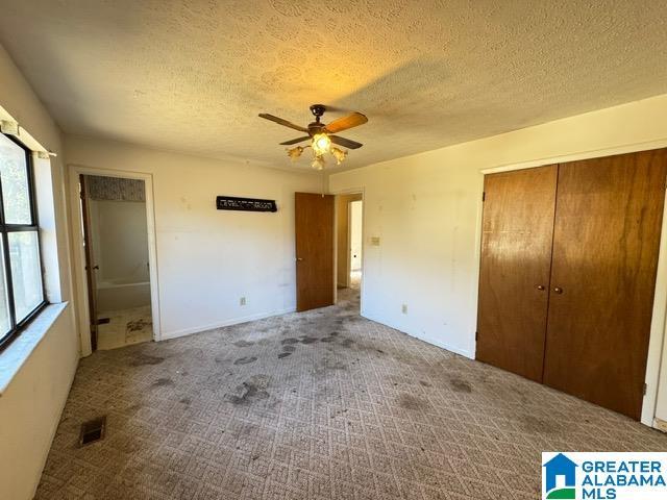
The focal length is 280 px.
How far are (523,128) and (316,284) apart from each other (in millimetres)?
3452

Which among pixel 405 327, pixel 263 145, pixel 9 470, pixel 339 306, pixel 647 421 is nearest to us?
pixel 9 470

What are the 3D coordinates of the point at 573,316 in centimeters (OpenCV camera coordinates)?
(201, 55, 235)

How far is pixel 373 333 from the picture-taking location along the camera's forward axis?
3709 millimetres

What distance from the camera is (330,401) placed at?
7.44 feet

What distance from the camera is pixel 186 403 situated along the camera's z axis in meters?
2.23

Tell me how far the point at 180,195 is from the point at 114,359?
6.42ft

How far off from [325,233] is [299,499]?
370 cm

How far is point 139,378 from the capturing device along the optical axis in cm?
258

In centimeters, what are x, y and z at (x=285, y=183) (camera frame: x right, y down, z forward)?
(-76, -103, 438)

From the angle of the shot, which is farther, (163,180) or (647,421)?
(163,180)

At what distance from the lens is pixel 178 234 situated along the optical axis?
351 centimetres

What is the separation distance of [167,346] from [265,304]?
4.63 feet

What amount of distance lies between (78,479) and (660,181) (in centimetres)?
409

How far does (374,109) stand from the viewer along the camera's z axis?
2.16m

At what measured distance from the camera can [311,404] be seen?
7.29 ft

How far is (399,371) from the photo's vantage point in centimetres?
275

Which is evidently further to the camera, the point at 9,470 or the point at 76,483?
the point at 76,483

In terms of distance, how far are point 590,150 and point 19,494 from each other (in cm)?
407

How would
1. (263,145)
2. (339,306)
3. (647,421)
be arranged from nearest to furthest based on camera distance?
(647,421), (263,145), (339,306)

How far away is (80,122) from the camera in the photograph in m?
2.47

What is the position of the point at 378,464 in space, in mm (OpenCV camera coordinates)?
(272, 1285, 1680)

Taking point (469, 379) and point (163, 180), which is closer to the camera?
point (469, 379)
